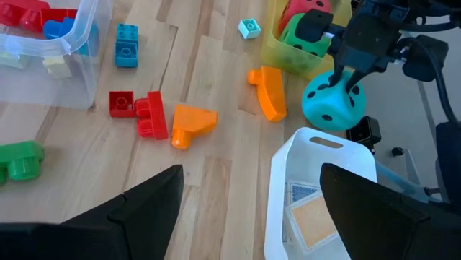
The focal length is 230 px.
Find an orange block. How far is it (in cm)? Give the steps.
Location: (264, 78)
Edges: (263, 66), (270, 121)
Apparent size = √((270 − 263)² + (121 − 66)²) = 55 px
True size ≈ 10.1 cm
Distance from the camera = focal length × true size ÷ apparent size = 230 × 10.1 ÷ 55 = 42.2 cm
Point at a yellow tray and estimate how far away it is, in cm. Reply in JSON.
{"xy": [282, 56], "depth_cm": 43.6}
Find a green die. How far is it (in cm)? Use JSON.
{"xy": [318, 48], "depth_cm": 41.9}
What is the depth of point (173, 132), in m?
0.33
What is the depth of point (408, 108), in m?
1.96
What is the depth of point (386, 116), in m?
1.83
